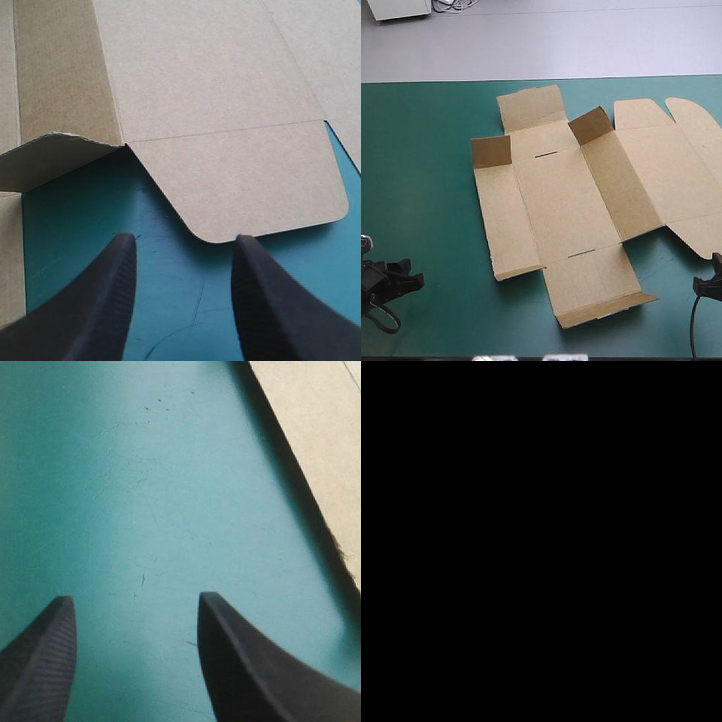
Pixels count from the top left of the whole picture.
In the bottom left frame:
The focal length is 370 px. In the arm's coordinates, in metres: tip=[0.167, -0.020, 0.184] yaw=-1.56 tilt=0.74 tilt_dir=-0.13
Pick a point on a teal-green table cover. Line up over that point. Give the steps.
Teal-green table cover: pixel (83, 473)
Going straight down, the gripper lands at: (114, 642)
Gap right in the picture: about -0.022 m
Gap up in the picture: about 0.117 m
Picture right, in the arm's axes = (cos(yaw), sin(yaw)) = (cos(-1.56), sin(-1.56)) = (0.011, -1.000)
Picture up, in the arm's axes = (-sin(yaw), cos(yaw)) = (1.000, 0.011)
Move = gap right * picture right + gap up * picture up = -0.022 * (0.011, -1.000) + 0.117 * (1.000, 0.011) = (0.117, 0.023) m
New position = tip + move = (0.167, -0.020) + (0.117, 0.023) = (0.284, 0.003) m
Distance to move = sqrt(0.117^2 + 0.023^2) = 0.119 m
Lined up before moving (within 0.02 m)? 0.119 >= 0.02, so no
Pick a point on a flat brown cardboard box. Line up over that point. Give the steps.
Flat brown cardboard box: pixel (332, 435)
Going straight down, the gripper lands at: (114, 642)
Gap right in the picture: about 0.174 m
Gap up in the picture: about 0.153 m
Picture right, in the arm's axes = (cos(yaw), sin(yaw)) = (cos(-1.56), sin(-1.56)) = (0.011, -1.000)
Picture up, in the arm's axes = (-sin(yaw), cos(yaw)) = (1.000, 0.011)
Move = gap right * picture right + gap up * picture up = 0.174 * (0.011, -1.000) + 0.153 * (1.000, 0.011) = (0.155, -0.172) m
New position = tip + move = (0.167, -0.020) + (0.155, -0.172) = (0.322, -0.192) m
Distance to move = sqrt(0.155^2 + (-0.172)^2) = 0.232 m
Lined up before moving (within 0.02 m)? 0.232 >= 0.02, so no
